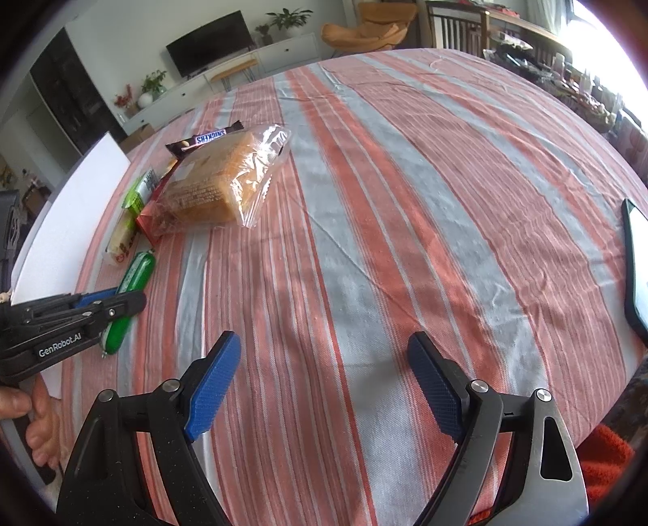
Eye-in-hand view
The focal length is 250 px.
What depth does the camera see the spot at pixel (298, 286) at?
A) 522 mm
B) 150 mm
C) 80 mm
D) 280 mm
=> B
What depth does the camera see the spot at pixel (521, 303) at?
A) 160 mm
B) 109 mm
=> B
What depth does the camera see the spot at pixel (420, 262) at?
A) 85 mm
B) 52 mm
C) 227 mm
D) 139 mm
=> D
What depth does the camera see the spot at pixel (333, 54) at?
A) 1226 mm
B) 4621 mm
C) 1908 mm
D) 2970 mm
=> C
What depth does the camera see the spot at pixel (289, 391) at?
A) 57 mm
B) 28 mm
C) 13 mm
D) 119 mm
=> D
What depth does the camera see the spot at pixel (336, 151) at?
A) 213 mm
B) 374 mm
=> A
